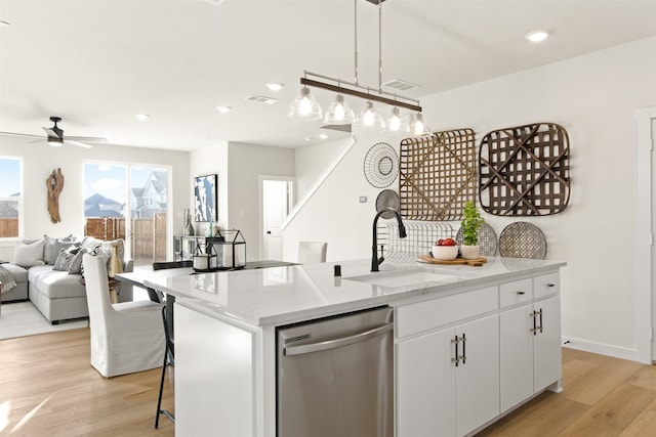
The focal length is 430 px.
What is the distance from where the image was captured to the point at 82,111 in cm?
552

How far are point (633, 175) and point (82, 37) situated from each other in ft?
14.7

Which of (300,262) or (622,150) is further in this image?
(300,262)

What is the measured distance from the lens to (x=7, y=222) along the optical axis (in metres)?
7.20

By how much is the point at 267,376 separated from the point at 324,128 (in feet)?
19.0

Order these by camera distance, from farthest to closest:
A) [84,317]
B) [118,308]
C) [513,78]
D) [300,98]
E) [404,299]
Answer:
1. [84,317]
2. [513,78]
3. [118,308]
4. [300,98]
5. [404,299]

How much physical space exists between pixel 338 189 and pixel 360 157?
0.57m

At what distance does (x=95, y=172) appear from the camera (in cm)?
814

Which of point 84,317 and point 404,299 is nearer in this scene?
point 404,299

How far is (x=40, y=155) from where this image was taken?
24.4ft

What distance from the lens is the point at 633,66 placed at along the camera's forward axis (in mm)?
3477

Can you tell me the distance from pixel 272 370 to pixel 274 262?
2.71 metres

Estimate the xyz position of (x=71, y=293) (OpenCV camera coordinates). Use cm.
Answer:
(-288, 84, 481)

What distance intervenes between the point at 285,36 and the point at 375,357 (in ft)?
8.52

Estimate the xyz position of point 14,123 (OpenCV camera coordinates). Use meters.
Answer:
(-4.49, -1.37, 6.15)

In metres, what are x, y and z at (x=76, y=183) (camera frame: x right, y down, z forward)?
(-4.58, -0.63, 7.81)

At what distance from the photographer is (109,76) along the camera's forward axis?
4.20 m

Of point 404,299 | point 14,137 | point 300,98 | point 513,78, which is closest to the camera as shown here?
point 404,299

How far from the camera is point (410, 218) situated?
16.6 ft

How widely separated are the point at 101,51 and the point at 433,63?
9.43ft

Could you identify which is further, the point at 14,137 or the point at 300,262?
the point at 14,137

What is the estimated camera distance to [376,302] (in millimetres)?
1724

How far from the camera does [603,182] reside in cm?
364
